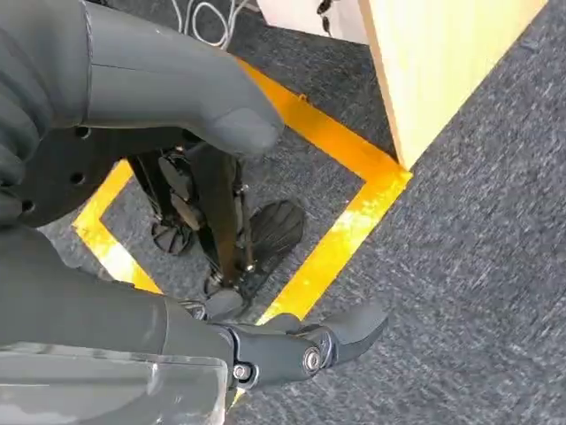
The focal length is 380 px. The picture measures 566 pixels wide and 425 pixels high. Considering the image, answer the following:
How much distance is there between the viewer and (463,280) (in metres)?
0.594

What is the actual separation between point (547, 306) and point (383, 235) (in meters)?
0.257

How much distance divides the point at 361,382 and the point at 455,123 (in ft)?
1.532

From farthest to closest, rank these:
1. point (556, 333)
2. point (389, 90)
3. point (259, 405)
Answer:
point (259, 405)
point (556, 333)
point (389, 90)

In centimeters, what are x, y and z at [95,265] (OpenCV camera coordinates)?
(-41.8, 11.7, 84.8)

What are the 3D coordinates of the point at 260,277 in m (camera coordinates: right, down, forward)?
(-0.041, 0.119, 0.703)

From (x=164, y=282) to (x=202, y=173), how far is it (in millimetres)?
430

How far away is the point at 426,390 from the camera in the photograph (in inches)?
22.28

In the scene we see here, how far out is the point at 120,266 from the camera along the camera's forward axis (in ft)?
2.703

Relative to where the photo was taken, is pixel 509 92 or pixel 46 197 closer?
pixel 46 197

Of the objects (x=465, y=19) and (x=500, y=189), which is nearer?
(x=465, y=19)

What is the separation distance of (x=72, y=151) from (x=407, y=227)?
0.537m

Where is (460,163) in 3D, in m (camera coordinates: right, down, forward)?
(0.301, -0.083, 0.647)

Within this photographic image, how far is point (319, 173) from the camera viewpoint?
73.1 centimetres

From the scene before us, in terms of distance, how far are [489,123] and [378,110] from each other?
194 millimetres

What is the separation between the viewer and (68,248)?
0.887 meters

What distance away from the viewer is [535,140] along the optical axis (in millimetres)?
618

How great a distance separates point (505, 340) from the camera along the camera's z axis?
55.2 centimetres

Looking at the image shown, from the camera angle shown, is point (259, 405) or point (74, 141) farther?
point (259, 405)

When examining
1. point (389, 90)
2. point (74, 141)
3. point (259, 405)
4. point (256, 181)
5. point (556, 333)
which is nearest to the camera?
point (74, 141)

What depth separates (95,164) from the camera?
0.255 meters

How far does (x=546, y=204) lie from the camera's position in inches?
23.07

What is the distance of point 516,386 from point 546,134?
1.294 ft
